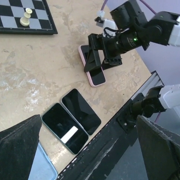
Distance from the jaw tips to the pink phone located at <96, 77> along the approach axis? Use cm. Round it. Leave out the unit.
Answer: 34
